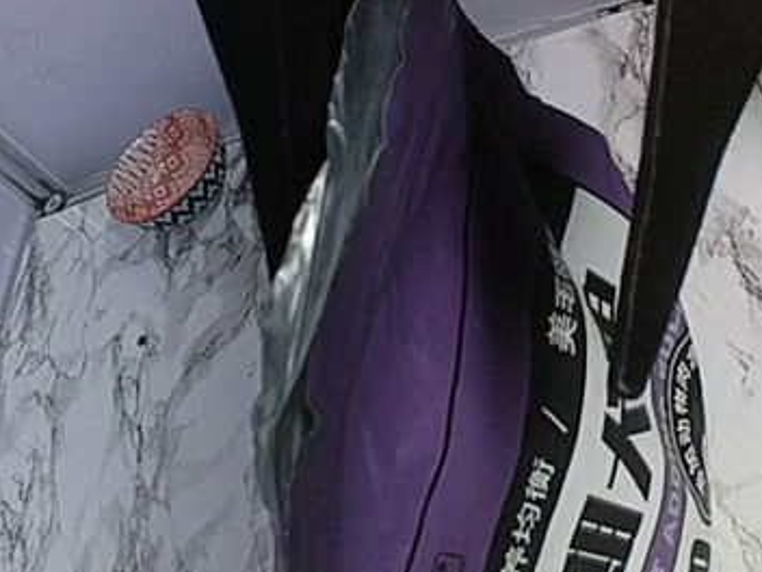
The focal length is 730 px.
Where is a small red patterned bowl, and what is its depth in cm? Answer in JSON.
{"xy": [178, 144], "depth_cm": 63.2}
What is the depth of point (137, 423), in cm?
52.9
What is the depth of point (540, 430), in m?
0.125
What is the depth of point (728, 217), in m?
0.397
